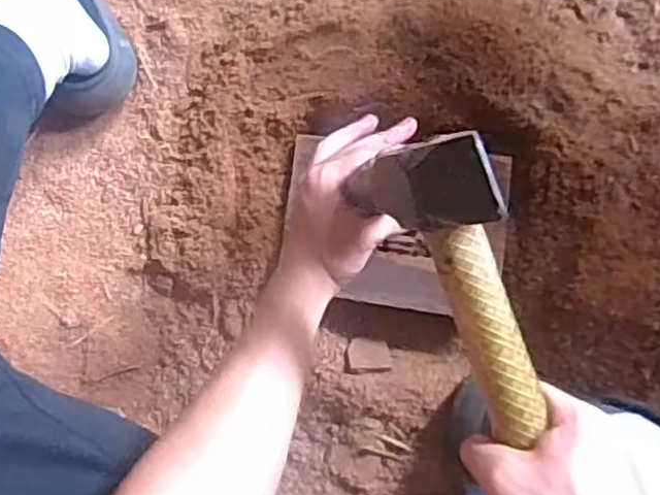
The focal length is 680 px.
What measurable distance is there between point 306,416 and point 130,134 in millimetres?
315

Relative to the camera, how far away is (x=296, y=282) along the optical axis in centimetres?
46.0

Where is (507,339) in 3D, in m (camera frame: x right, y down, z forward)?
(0.082, 0.044, 0.379)

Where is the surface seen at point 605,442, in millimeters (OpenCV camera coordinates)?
(124, 91, 379)

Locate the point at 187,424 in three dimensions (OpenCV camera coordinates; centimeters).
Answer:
(-8.2, 9.7, 37.9)

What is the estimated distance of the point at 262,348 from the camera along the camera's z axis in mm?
420

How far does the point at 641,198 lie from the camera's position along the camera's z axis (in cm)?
64.9

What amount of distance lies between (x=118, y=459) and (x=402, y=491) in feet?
1.130

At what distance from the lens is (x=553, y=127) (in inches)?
25.58

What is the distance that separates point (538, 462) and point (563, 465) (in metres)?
0.010

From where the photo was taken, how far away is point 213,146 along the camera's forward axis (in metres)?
0.622

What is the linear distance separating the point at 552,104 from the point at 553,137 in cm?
2.9

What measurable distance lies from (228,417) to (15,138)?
24.9 cm

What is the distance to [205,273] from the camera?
2.080ft

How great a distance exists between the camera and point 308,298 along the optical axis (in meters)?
0.462

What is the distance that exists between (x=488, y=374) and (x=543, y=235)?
0.307 metres

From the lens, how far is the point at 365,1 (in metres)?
0.618

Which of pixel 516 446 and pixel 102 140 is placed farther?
pixel 102 140

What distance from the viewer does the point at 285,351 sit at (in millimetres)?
427
